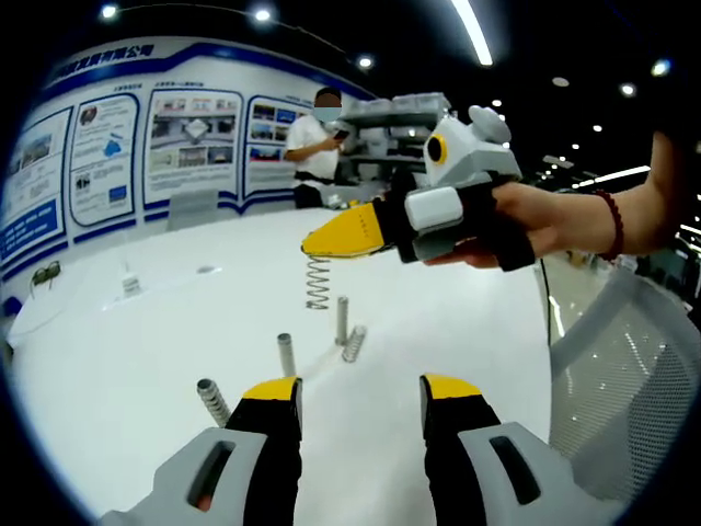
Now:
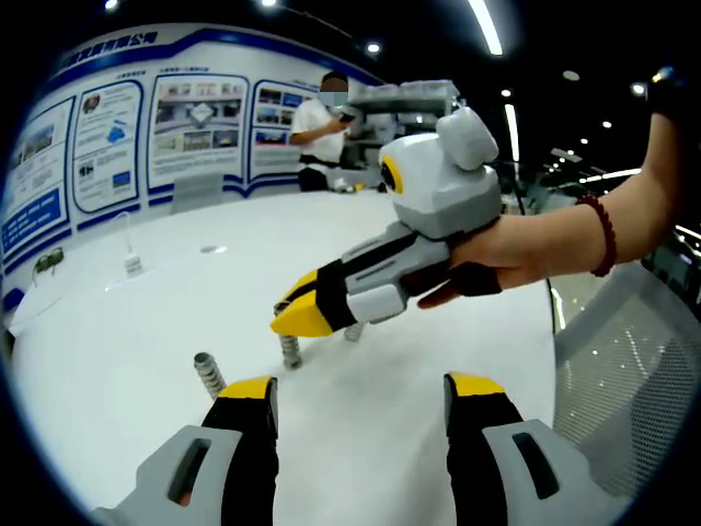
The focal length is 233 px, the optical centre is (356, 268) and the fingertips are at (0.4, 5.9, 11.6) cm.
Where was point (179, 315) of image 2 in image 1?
[179, 337]
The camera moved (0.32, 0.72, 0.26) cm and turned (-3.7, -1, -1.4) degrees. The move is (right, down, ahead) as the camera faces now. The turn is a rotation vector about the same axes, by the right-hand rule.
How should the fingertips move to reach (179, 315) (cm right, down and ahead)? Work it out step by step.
In image 1: (179, 337)
Lens distortion: too large to triangulate
Depth by eye ≈ 22.6 cm
Right of the camera ≈ -22.4 cm
Down from the camera ≈ 5.9 cm
From the fingertips = (right, down, depth) - fingertips = (-22.4, 5.9, 22.6) - (0.4, 5.9, 11.6) = (-22.8, 0.0, 11.0) cm
Between the fingers? no
